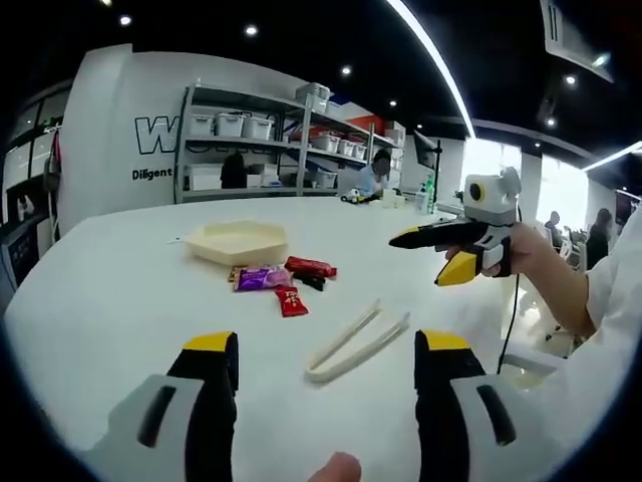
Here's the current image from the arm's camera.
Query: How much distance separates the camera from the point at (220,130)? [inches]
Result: 68.4 inches
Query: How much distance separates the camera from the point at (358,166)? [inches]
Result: 146.5 inches
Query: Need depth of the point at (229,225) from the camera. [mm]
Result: 460 millimeters
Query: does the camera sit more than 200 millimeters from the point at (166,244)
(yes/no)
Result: Yes
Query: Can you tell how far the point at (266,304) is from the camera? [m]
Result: 0.246 meters
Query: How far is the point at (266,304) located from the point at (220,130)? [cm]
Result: 215.1 centimeters
